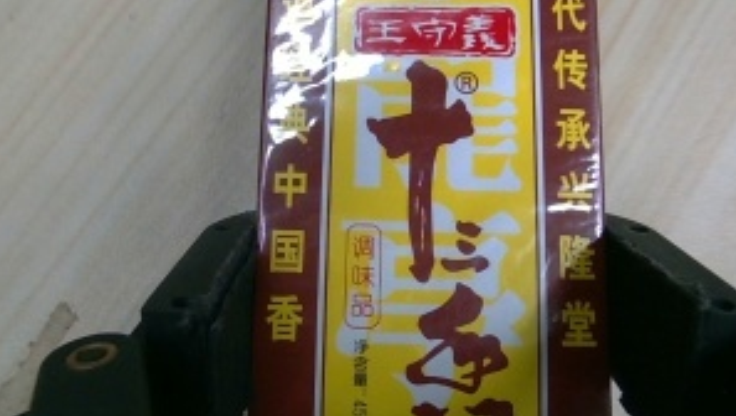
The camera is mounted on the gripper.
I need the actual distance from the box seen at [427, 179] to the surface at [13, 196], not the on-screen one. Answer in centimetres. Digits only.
10.3
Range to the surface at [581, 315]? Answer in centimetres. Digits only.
7.8
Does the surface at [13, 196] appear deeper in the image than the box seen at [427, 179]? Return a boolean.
true
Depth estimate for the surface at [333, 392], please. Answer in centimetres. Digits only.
7.7
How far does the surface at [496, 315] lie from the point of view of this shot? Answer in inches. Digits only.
3.1
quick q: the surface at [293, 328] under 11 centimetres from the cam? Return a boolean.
true
